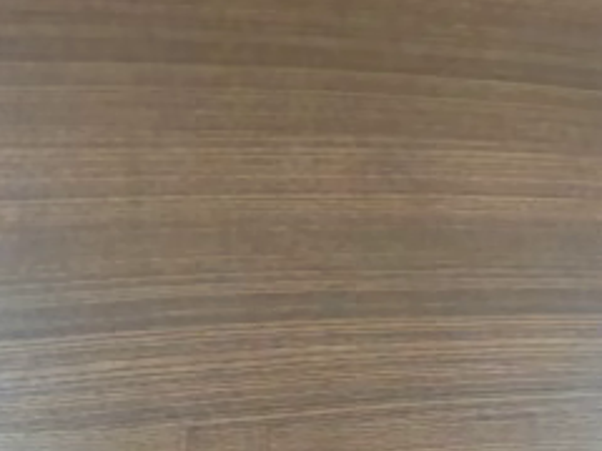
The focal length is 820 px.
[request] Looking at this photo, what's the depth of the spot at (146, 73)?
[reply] The spot at (146, 73) is at a depth of 0.425 m.
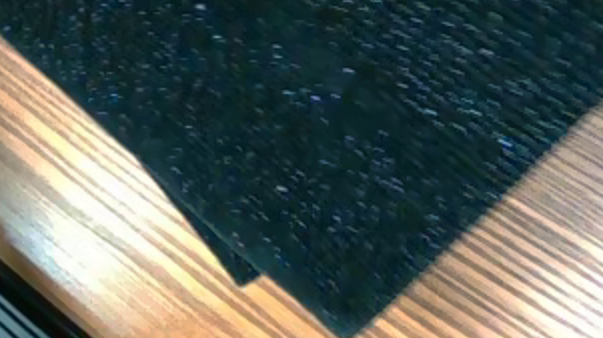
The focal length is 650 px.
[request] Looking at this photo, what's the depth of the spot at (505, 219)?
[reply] The spot at (505, 219) is at a depth of 0.223 m.
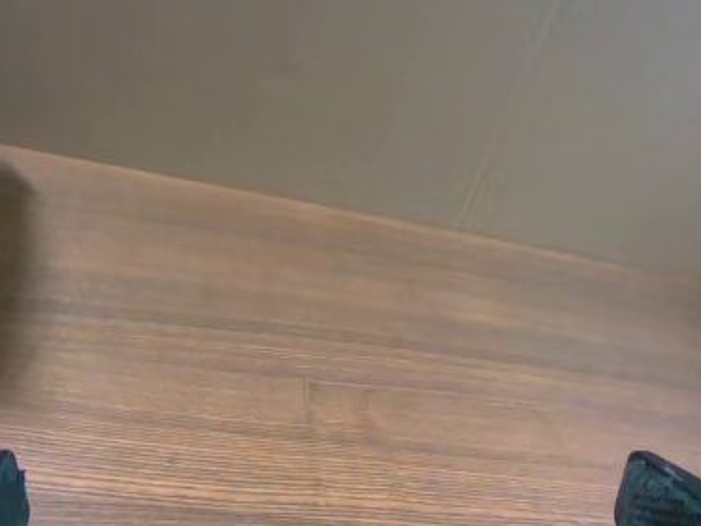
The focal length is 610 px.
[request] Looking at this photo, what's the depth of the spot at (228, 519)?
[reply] The spot at (228, 519) is at a depth of 0.288 m.
